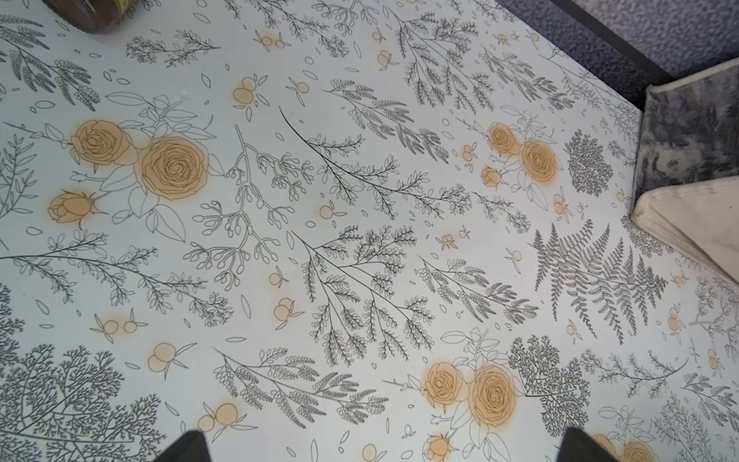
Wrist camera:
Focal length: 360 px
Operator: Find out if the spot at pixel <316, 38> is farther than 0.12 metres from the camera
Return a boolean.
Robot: True
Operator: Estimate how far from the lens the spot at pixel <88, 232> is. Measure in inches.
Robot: 8.0 inches.
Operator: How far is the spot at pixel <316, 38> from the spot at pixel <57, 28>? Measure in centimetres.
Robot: My estimate is 15.9 centimetres.
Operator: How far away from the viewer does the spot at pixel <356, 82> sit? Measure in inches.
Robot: Close to 11.1 inches.
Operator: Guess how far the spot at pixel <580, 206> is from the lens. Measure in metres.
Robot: About 0.326 metres from the camera.
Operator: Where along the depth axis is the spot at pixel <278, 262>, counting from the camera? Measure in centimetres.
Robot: Around 23.2 centimetres.
